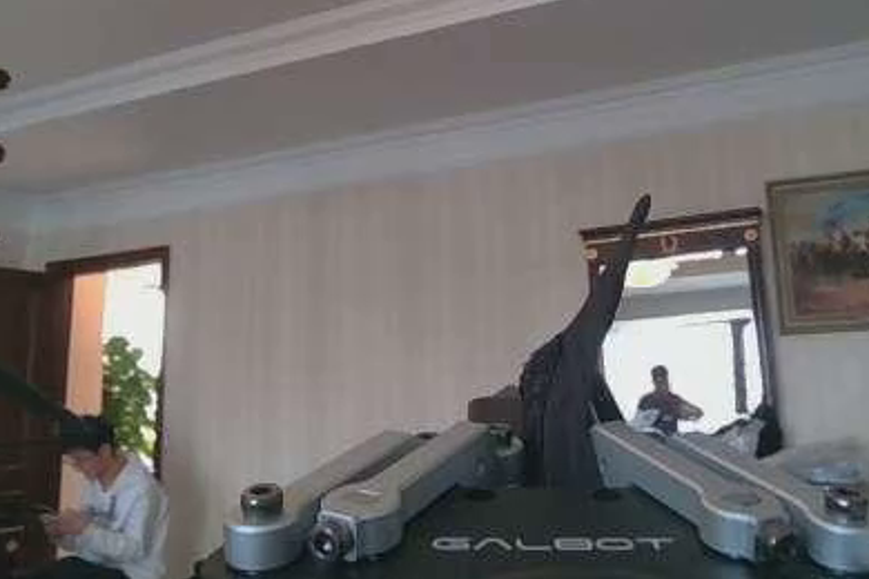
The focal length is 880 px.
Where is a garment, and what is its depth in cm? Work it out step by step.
Pixel: (125, 533)
Opposite edges: (83, 492), (164, 543)
Span in the image = sqrt((164 - 83)**2 + (543 - 492)**2) = 96 px
Actual span ~ 41.9 cm
Distance from the camera = focal length * actual span / span in the image = 880 * 41.9 / 96 = 384.1 cm
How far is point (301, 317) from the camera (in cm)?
437.2
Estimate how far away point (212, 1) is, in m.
3.151
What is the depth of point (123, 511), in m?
3.793
